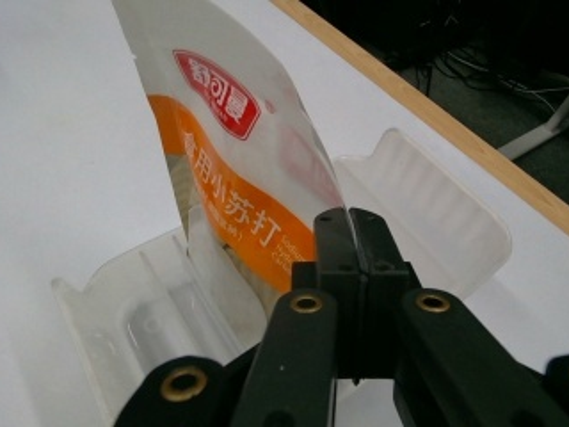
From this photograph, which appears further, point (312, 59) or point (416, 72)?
point (416, 72)

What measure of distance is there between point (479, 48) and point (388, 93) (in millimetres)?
1819

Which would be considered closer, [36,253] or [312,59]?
[36,253]

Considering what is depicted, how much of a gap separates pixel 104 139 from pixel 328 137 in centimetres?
21.8

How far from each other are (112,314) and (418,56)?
1881 mm

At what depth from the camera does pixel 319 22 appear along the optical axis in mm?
578

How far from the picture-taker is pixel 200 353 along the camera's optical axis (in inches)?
10.29

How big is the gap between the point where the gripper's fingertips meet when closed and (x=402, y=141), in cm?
19.5

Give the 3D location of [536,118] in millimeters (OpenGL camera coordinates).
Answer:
(1127, 427, -1640)

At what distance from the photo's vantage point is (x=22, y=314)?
0.902 ft

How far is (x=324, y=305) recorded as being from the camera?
7.1cm

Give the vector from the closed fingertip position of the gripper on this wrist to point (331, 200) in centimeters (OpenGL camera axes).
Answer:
(-0.3, 1.0, -0.3)

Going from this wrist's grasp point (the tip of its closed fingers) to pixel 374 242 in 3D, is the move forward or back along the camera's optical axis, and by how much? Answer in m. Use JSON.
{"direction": "back", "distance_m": 0.020}

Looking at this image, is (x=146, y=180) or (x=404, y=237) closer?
(x=404, y=237)

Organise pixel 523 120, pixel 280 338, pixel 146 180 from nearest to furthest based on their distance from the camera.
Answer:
1. pixel 280 338
2. pixel 146 180
3. pixel 523 120

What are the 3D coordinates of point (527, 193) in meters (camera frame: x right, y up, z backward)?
(0.266, 0.022, -0.403)

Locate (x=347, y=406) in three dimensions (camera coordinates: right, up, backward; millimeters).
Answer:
(42, -129, -254)

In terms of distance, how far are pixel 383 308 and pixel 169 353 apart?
0.220 m

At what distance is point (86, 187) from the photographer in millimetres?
342

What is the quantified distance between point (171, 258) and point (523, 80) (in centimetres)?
204.8

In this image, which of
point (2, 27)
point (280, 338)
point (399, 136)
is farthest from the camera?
point (2, 27)

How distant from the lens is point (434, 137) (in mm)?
426

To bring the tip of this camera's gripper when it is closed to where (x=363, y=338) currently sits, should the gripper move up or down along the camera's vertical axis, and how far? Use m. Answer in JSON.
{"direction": "down", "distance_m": 0.020}

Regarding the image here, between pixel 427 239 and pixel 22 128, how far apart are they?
1.229ft

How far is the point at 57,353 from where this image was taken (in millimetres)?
262

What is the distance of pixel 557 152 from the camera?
4.937 feet

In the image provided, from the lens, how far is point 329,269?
8.1 centimetres
